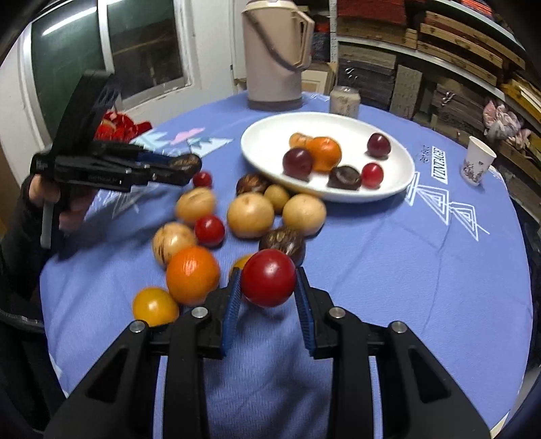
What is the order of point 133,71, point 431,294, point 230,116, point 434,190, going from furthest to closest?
1. point 133,71
2. point 230,116
3. point 434,190
4. point 431,294

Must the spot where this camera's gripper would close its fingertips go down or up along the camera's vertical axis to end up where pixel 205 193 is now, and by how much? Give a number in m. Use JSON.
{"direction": "up", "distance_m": 0.066}

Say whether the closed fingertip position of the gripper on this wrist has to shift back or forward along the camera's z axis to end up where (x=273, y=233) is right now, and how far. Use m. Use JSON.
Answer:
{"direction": "forward", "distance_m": 0.050}

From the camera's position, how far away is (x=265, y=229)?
192mm

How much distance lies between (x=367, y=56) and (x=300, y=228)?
4.572 ft

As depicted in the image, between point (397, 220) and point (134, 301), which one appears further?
point (397, 220)

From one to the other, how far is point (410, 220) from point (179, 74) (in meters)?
1.620

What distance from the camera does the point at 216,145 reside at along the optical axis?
1.171ft

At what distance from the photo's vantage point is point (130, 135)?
0.679m

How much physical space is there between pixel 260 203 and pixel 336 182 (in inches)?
3.73

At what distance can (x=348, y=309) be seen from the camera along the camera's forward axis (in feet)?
0.482

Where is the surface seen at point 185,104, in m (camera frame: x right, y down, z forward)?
(-0.576, -0.826, 1.206)

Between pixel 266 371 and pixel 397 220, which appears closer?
pixel 266 371

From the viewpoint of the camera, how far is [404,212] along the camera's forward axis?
216 mm

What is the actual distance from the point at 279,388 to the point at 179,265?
113mm

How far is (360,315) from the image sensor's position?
141 mm

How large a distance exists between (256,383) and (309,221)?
14.3 cm

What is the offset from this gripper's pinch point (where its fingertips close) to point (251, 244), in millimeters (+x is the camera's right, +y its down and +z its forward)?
(-17, -15, 69)

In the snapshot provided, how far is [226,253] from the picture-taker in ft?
0.633

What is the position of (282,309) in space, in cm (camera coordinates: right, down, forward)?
(1.2, 6.8, 15.3)

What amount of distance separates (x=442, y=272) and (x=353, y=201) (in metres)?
0.128

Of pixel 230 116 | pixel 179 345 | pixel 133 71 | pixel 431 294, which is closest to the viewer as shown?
pixel 179 345

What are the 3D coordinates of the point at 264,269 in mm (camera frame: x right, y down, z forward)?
(-1, 24, 102)

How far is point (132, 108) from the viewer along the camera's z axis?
96.7cm

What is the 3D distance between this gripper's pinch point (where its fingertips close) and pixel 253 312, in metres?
0.042

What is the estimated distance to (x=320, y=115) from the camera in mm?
356
